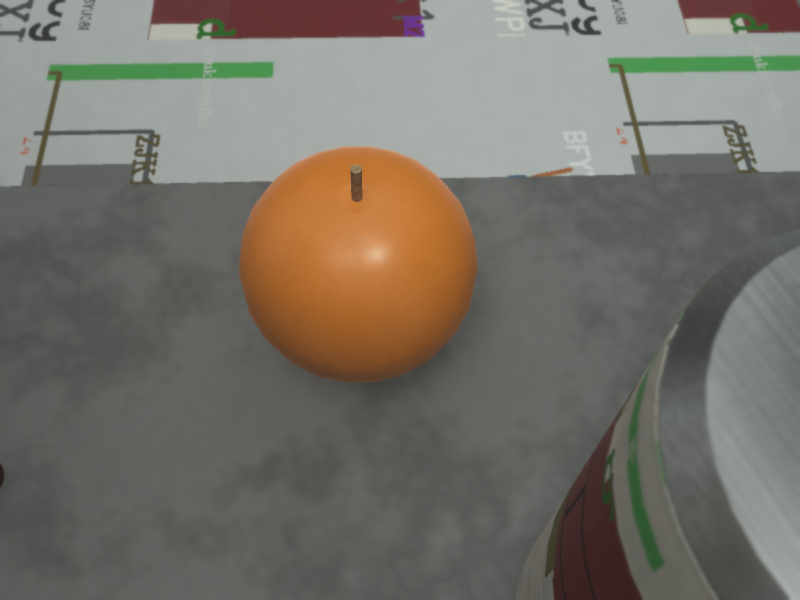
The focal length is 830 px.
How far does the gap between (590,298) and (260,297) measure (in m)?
0.100

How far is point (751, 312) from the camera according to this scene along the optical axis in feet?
0.317

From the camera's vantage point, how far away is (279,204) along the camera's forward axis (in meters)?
0.192

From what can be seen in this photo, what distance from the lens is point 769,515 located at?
3.32 inches

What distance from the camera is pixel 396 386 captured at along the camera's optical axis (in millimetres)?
224

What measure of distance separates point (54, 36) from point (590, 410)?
222mm

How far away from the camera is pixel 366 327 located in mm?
186

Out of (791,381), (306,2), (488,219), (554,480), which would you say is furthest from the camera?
(306,2)

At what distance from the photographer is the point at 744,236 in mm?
253

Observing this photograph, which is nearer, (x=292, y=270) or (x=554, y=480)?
(x=292, y=270)

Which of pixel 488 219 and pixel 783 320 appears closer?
pixel 783 320

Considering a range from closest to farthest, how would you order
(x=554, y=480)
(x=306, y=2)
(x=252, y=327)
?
(x=554, y=480)
(x=252, y=327)
(x=306, y=2)

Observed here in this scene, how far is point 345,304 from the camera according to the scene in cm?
18.3

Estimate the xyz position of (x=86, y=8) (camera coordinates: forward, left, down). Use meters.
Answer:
(0.297, 0.113, -0.105)

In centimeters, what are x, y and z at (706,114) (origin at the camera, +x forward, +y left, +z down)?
(27.8, -10.3, -6.3)

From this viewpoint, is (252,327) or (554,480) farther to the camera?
(252,327)

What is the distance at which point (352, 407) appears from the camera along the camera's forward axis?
0.725ft

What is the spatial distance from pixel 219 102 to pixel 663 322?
159 millimetres

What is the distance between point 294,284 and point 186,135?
10.7 centimetres

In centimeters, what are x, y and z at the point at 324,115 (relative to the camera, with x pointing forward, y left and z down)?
(27.4, 2.5, -6.1)

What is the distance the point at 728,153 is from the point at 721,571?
21.4 cm

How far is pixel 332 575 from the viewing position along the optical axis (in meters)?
0.199

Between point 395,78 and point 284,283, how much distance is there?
0.405ft
